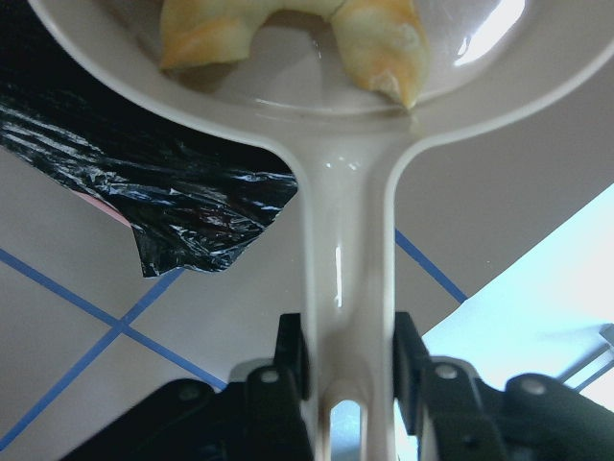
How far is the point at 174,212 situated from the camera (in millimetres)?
269

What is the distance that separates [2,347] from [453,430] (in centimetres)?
44.9

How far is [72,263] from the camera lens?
377 millimetres

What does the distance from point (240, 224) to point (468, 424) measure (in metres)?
0.21

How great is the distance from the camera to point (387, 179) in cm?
14.6

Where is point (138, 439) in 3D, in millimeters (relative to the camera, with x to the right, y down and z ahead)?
(-35, 41, 88)

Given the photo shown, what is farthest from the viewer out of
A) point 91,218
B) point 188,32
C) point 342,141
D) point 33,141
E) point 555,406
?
point 91,218

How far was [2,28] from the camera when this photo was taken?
23.1cm

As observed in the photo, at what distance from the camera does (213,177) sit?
0.26 m

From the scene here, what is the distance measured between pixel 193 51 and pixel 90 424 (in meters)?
0.43

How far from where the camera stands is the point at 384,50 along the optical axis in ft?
0.61

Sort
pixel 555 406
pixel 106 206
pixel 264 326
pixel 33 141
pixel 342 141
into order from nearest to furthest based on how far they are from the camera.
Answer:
pixel 555 406, pixel 342 141, pixel 33 141, pixel 106 206, pixel 264 326

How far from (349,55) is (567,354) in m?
1.63

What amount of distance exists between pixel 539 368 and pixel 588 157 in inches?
52.19

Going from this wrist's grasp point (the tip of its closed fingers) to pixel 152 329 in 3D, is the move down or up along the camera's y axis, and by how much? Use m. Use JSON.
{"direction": "down", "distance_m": 0.055}

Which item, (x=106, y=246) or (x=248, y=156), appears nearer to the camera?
(x=248, y=156)

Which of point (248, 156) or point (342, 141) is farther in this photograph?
point (248, 156)

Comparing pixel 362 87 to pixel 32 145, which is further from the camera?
pixel 32 145

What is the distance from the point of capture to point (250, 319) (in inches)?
16.82

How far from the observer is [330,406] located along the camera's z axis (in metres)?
0.14

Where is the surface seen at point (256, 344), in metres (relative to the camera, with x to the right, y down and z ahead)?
(-0.057, 0.113, 0.441)

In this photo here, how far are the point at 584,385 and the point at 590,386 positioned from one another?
2.7cm

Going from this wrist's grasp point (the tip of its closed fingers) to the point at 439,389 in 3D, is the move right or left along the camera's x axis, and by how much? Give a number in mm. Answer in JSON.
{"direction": "right", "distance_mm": 18}

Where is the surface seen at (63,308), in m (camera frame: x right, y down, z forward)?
(-0.221, 0.070, 0.394)

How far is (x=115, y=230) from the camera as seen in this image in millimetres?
370

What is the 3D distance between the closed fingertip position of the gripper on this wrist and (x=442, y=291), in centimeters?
31.1

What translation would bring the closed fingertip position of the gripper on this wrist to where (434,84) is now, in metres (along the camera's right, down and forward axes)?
(0.041, -0.103, 0.038)
